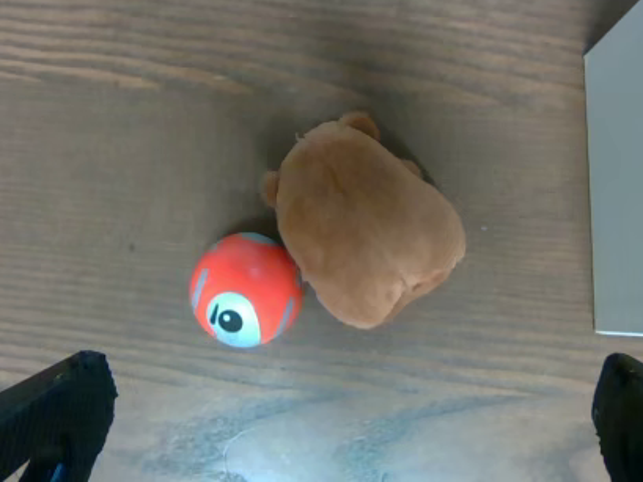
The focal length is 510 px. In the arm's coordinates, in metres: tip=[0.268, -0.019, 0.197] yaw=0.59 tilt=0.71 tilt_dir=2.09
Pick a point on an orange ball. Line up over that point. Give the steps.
Orange ball: at (246, 275)
Going straight down, the gripper lands at: (321, 347)
Gap right in the image ≈ -0.039 m
Gap up in the image ≈ 0.036 m
Image right, in the arm's axes = (cos(yaw), sin(yaw)) = (cos(0.59), sin(0.59)) = (0.831, 0.556)
Image up, in the arm's axes = (-sin(yaw), cos(yaw)) = (-0.556, 0.831)
Move = gap right × image right + gap up × image up = -0.039 × (0.831, 0.556) + 0.036 × (-0.556, 0.831) = (-0.052, 0.008) m
New position = tip + move = (0.268, -0.019) + (-0.052, 0.008) = (0.216, -0.011) m
Distance to move = √((-0.052)² + 0.008²) = 0.053 m
Lined up before the move (within 0.02 m)? 0.053 ≥ 0.02, so no
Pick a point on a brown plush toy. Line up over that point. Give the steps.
Brown plush toy: at (371, 233)
Going straight down, the gripper lands at: (321, 347)
Gap right in the image ≈ 0.019 m
Gap up in the image ≈ 0.052 m
Image right, in the arm's axes = (cos(yaw), sin(yaw)) = (cos(0.59), sin(0.59)) = (0.831, 0.556)
Image up, in the arm's axes = (-sin(yaw), cos(yaw)) = (-0.556, 0.831)
Move = gap right × image right + gap up × image up = 0.019 × (0.831, 0.556) + 0.052 × (-0.556, 0.831) = (-0.013, 0.054) m
New position = tip + move = (0.268, -0.019) + (-0.013, 0.054) = (0.255, 0.035) m
Distance to move = √((-0.013)² + 0.054²) = 0.056 m
Lined up before the move (within 0.02 m)? 0.056 ≥ 0.02, so no
